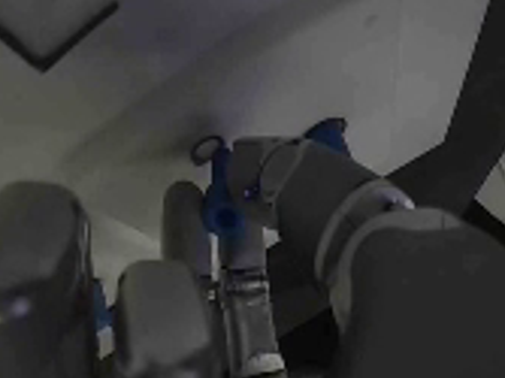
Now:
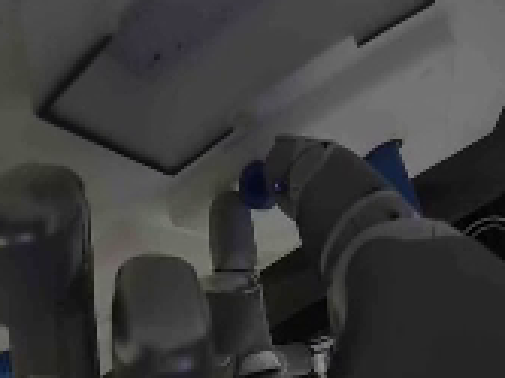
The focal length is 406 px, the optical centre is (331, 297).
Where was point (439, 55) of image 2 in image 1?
[381, 8]
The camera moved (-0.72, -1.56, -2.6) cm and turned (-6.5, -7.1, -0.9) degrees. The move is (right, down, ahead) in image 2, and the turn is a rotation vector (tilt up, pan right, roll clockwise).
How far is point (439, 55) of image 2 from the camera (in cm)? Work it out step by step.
Same point in image 1: (381, 8)
Lens distortion: too large to triangulate
Estimated depth ~ 12.3 cm
